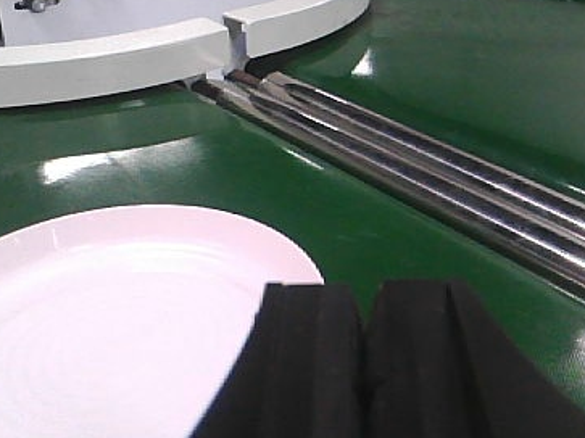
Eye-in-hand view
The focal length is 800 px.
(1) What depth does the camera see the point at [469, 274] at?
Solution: Close to 0.409 m.
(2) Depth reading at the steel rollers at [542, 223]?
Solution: Around 0.448 m.
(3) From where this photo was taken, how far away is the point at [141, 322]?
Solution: It's about 0.381 m away.
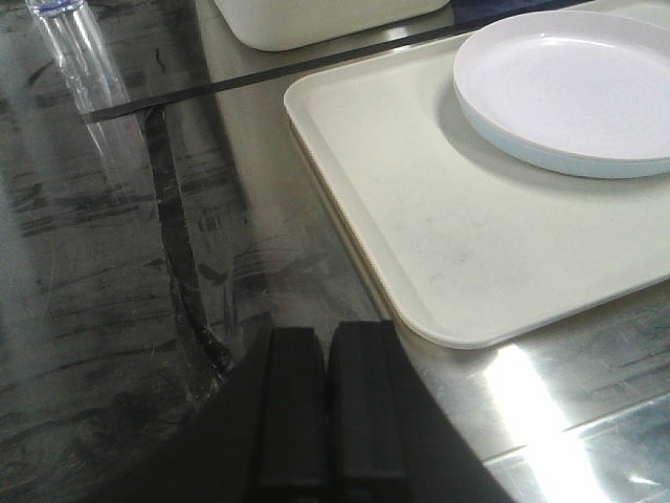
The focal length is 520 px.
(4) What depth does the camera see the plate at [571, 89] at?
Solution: Close to 0.376 m.
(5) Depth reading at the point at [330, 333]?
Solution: Around 0.266 m.
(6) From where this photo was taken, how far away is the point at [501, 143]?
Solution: It's about 0.338 m away.
